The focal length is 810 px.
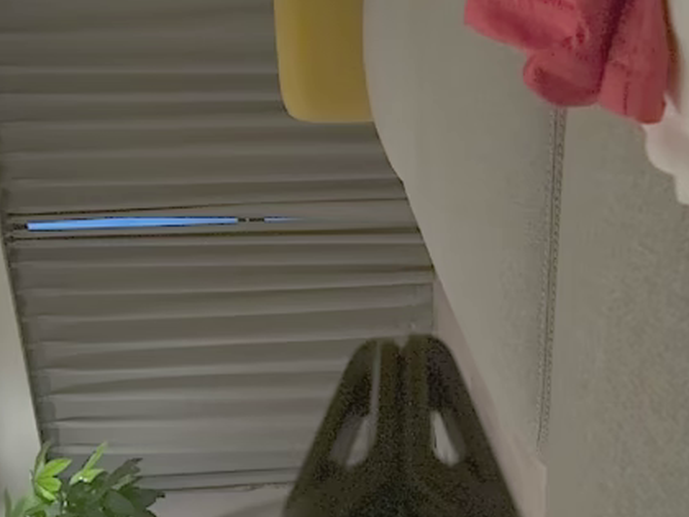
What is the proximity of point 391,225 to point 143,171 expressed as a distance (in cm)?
117.0

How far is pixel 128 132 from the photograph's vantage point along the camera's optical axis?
3.736 m

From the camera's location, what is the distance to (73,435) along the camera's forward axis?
417.8 centimetres

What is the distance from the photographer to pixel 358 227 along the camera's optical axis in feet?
12.684

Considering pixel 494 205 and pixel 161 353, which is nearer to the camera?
pixel 494 205

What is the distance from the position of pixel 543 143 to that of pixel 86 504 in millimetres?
3282

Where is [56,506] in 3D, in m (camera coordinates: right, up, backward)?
(-1.200, -1.038, -3.400)

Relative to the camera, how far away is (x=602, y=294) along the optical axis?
1.032 ft

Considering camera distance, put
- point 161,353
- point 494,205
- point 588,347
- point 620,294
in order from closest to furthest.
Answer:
1. point 620,294
2. point 588,347
3. point 494,205
4. point 161,353

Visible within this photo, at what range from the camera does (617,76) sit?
17.8 cm

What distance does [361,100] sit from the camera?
2.858 meters

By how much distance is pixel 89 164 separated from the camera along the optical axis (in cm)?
378.2

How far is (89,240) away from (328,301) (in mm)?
1163

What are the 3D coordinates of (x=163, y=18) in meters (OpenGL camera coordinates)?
(-0.777, 1.033, -3.594)

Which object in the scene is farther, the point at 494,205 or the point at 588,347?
the point at 494,205

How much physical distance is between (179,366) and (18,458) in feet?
3.117

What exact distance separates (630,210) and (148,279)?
3.805m

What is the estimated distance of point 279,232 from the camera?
3.881 m

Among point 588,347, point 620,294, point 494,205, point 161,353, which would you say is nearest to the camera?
point 620,294

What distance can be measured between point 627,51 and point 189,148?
3693 mm

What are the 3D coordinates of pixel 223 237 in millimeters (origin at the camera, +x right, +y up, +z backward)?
(-567, 99, -3886)

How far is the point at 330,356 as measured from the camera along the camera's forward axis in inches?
157.12
